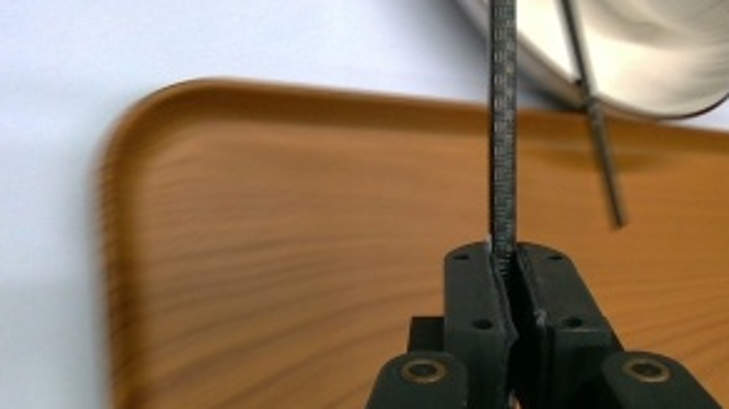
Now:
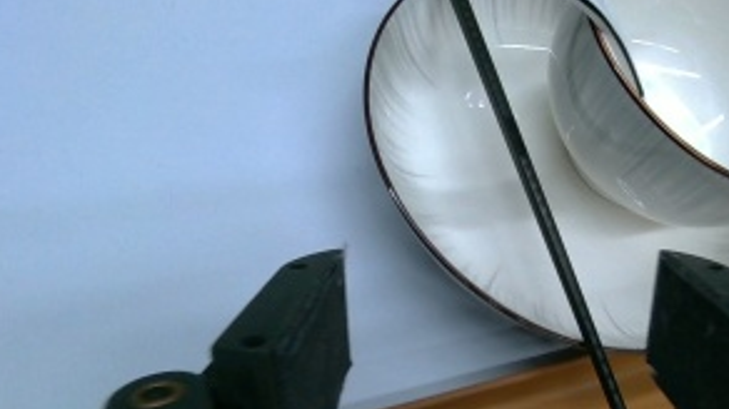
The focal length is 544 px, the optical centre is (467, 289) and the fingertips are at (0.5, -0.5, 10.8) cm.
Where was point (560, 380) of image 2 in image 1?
[542, 131]
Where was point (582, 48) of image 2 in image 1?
out of view
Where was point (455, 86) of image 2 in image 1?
out of view
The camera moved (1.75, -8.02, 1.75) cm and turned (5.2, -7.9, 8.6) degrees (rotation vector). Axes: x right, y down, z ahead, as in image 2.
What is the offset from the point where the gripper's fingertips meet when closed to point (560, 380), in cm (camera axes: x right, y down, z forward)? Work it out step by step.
Same point in image 1: (542, 131)
Lens distortion: small
Without the rotation = (542, 131) rotated by (-5.2, 7.9, -8.6) degrees = (596, 165)
Shift in y = 165 − 380 = -215 px
Pixels from centre = 165 − 289 = -124 px
Depth = (focal length × move down − pixels from centre × move ahead) ÷ shift = (544 × (-8.02) − (-124) × 1.75) ÷ (-215) = (-4362.88 − (-217)) ÷ (-215) = -4145.88 ÷ (-215) = 19.3 cm
Right of the camera = (x − centre x) × depth ÷ focal length = (560 − 467) × 19.3 ÷ 544 = 3.3 cm
Down from the camera = (y − centre y) × depth ÷ focal length = (380 − 289) × 19.3 ÷ 544 = 3.2 cm
Offset = (right, down, depth) − fingertips = (3.3, 3.2, 19.3) − (0.5, -0.5, 10.8) = (2.8, 3.7, 8.5) cm
Between the fingers? no
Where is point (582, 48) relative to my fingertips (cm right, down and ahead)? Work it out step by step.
Same point in image 1: out of view, so can't triangulate
Estimated depth ≈ 17.3 cm
Right of the camera = (x − centre x) × depth ÷ focal length = (582 − 467) × 17.3 ÷ 544 = 3.7 cm
Down from the camera = (y − centre y) × depth ÷ focal length = (48 − 289) × 17.3 ÷ 544 = -7.7 cm
Offset = (right, down, depth) − fingertips = (3.7, -7.7, 17.3) − (0.5, -0.5, 10.8) = (3.2, -7.2, 6.5) cm
Between the fingers? no
